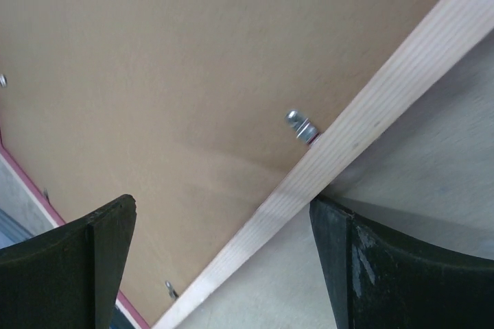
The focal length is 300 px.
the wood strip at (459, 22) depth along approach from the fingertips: 1 cm
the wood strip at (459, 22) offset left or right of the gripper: right by 7 cm
